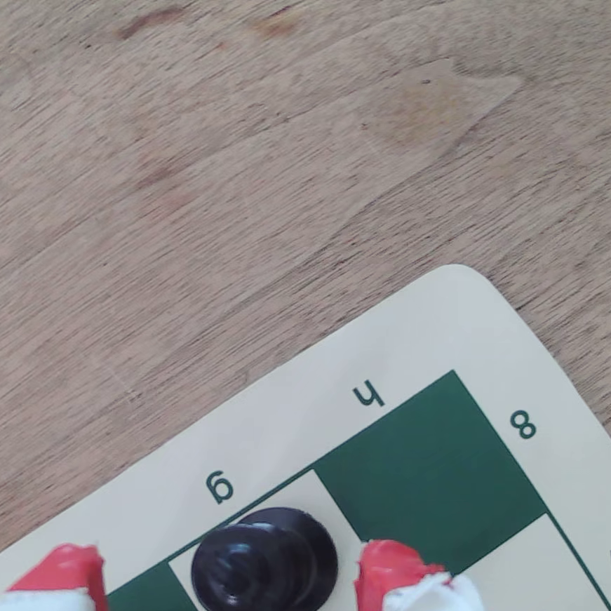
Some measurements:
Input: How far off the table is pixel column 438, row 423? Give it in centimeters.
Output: 0
